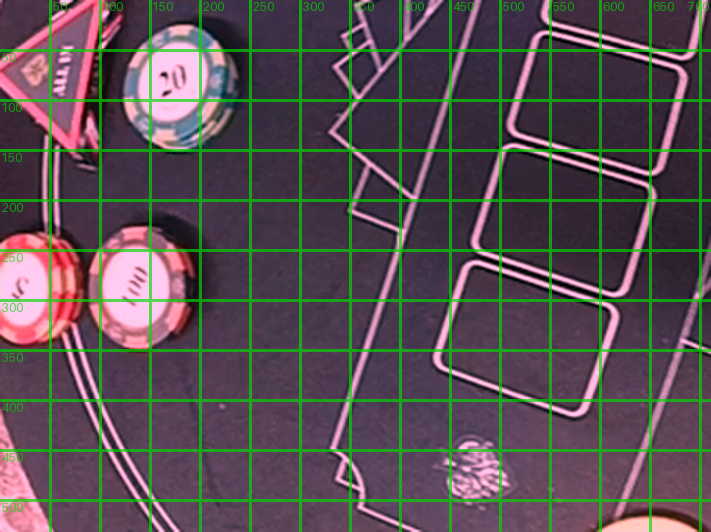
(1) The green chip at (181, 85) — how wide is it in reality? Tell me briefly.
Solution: A grasp on the green chip at (181, 85) requires a jaw opening of about 4 cm.
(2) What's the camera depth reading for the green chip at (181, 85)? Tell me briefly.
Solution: From the lens, the green chip at (181, 85) is about 24 cm away.
